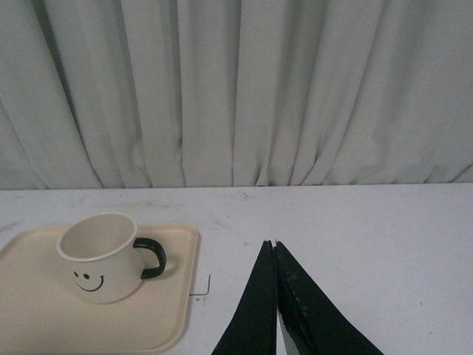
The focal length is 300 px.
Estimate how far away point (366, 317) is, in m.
0.371
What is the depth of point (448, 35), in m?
0.457
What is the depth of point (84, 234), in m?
0.386
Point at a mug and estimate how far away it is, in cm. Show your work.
Position in the image: (97, 248)
Endpoints: (87, 218), (133, 291)
Span in pixels = sqrt((133 - 87)^2 + (291 - 218)^2) = 86 px
True span: about 11.4 cm
Depth = focal length * true span / span in pixels = 300 * 11.4 / 86 = 39.8 cm
